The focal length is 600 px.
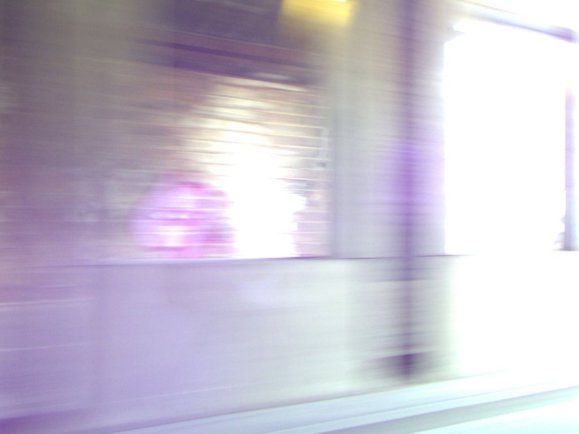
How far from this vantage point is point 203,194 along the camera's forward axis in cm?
1107

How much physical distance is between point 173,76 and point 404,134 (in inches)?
251

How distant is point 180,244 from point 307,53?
620 cm

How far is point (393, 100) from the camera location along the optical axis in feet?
17.4

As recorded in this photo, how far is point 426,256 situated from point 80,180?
10.1ft

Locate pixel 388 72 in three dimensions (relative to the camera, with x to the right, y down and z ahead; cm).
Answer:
(89, -124, 528)

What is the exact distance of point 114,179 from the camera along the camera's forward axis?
4.24m

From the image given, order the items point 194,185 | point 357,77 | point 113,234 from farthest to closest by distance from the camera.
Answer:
point 194,185 > point 357,77 > point 113,234

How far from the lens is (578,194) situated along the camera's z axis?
6324 mm

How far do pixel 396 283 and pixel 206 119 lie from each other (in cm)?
662

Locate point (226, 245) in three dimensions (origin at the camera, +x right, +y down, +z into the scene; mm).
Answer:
(-1132, 496, 11263)

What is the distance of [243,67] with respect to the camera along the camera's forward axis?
11.3 metres

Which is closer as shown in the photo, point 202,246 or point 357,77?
point 357,77

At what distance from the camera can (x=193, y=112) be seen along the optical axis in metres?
11.0

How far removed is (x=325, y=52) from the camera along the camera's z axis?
5.12m

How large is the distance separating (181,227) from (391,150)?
6286 millimetres

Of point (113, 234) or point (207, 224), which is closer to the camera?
point (113, 234)

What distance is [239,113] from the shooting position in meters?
11.3

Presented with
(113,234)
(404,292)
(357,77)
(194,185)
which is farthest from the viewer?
(194,185)

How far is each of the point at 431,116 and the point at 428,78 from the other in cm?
38

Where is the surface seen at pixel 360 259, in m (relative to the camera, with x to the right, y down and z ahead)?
(0.61, 0.35, 5.06)

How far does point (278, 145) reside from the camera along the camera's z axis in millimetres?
11681

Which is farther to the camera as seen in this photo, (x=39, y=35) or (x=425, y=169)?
(x=425, y=169)
